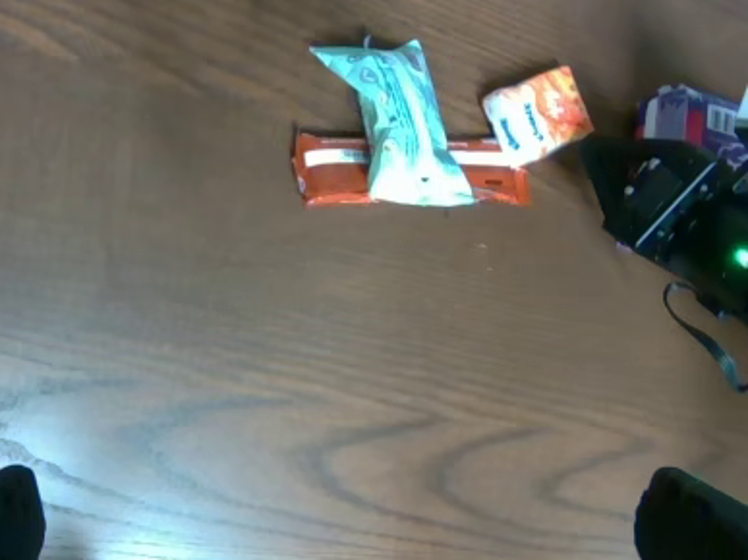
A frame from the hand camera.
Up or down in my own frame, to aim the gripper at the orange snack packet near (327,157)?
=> down
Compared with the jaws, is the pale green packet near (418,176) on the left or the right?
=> right
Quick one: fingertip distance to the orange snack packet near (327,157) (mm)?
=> approx. 327 millimeters
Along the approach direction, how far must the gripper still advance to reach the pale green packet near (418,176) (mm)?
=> approx. 296 millimeters
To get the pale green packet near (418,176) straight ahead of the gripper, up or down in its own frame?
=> down
